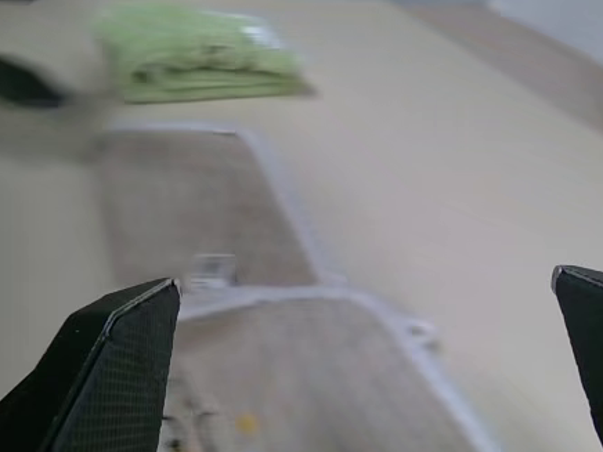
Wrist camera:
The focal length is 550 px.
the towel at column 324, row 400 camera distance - 21.8 cm
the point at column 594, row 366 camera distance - 8.5 cm
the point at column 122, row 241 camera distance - 30.2 cm
